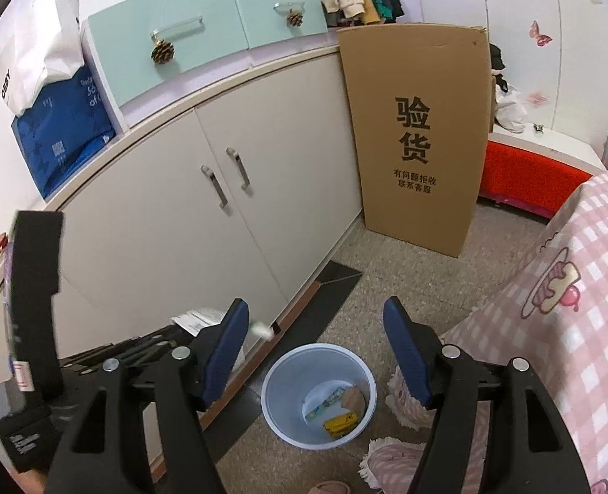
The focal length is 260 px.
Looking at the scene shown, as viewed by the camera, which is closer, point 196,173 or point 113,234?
point 113,234

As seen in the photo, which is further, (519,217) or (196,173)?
(519,217)

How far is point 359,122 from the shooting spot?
0.760 m

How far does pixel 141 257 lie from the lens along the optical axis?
0.415 metres

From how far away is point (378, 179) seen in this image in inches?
34.85

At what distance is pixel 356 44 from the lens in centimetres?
55.3

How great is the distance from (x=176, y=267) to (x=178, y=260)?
0.053 feet

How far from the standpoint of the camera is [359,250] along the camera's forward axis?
104.5 cm

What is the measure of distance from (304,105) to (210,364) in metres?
0.685

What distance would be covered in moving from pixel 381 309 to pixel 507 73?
125.3cm

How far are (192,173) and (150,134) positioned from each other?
0.119 m

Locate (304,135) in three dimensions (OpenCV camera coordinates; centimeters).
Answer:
(0.0, -30.6, 66.1)

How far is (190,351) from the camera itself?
0.076 metres

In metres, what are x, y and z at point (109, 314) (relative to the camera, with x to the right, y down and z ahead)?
(-0.377, 0.135, 0.379)

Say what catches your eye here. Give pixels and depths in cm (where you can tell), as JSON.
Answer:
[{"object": "red box", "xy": [531, 179], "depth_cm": 75.5}, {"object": "yellow wrapper", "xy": [340, 423], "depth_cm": 56.8}, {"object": "bin", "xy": [319, 392], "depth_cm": 67.2}, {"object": "tall cardboard sheet", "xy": [415, 138], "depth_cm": 68.1}, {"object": "pink checked cloth", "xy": [577, 313]}]

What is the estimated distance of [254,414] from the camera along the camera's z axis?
693 mm

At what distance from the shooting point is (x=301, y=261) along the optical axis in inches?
33.52

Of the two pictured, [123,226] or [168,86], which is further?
[168,86]
